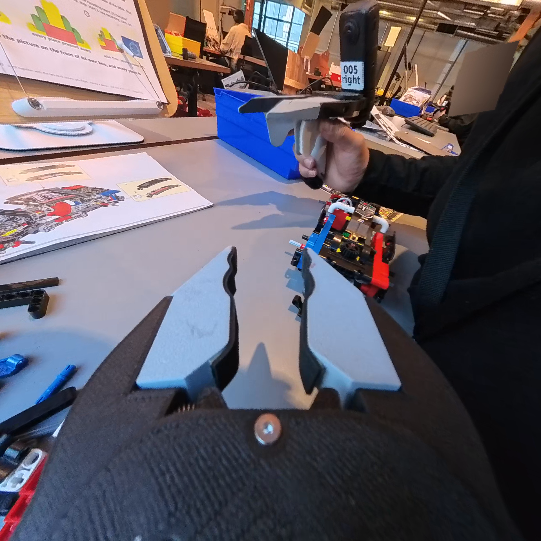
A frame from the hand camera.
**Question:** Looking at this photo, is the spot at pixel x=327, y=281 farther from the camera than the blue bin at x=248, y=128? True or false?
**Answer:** False.

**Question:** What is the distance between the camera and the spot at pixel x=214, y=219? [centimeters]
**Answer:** About 31.8 centimeters from the camera.

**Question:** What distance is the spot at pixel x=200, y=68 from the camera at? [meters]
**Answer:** Approximately 1.700 meters.

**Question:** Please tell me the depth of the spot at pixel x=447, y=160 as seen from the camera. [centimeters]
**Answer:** That's 34.5 centimeters.

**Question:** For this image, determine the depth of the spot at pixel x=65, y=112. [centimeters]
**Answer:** Roughly 30.6 centimeters.

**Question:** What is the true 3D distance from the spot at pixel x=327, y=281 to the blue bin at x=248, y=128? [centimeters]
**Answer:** About 52.2 centimeters.

